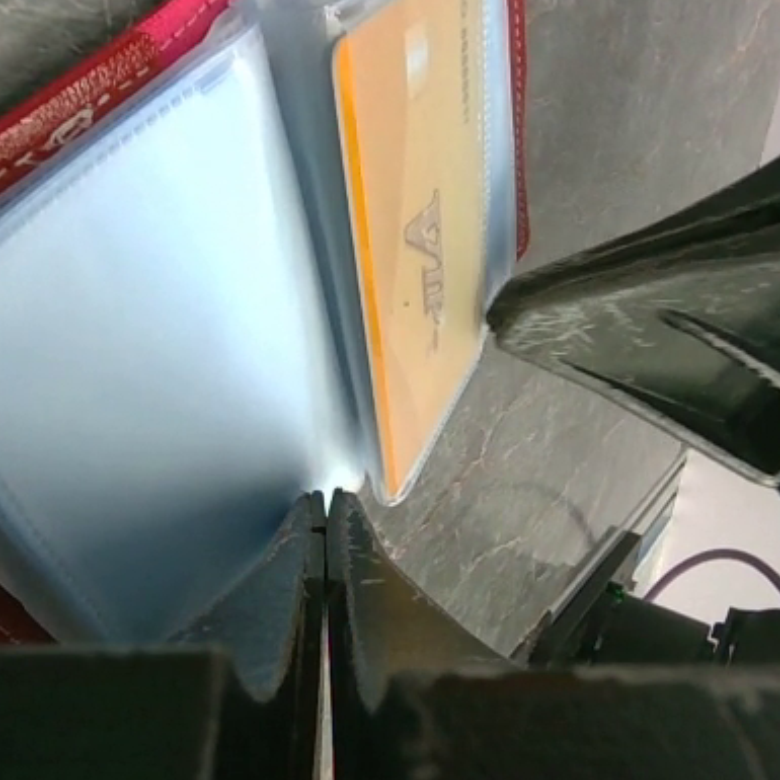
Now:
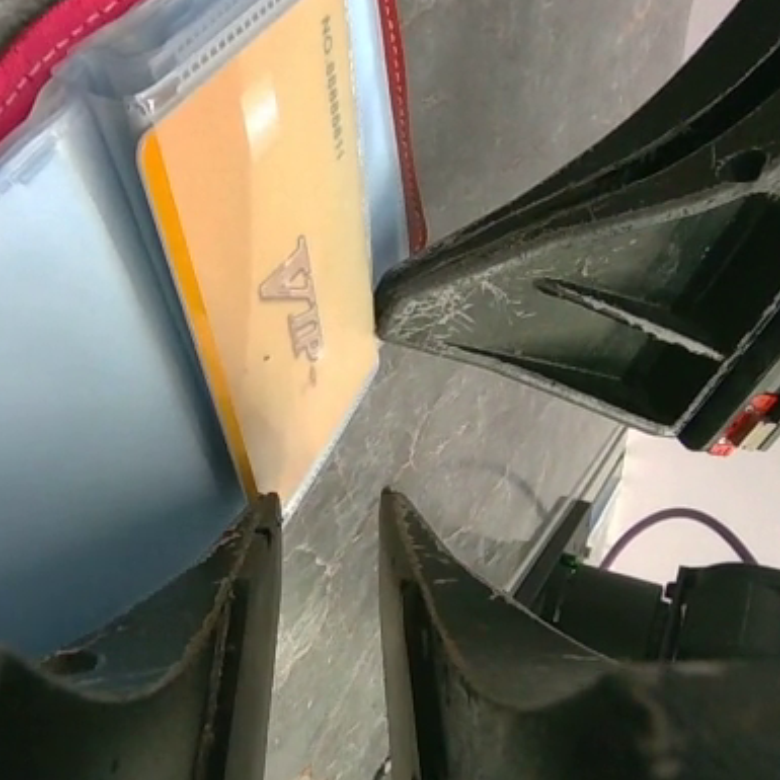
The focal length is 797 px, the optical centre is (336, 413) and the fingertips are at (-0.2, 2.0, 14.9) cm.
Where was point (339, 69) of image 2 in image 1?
[470, 37]
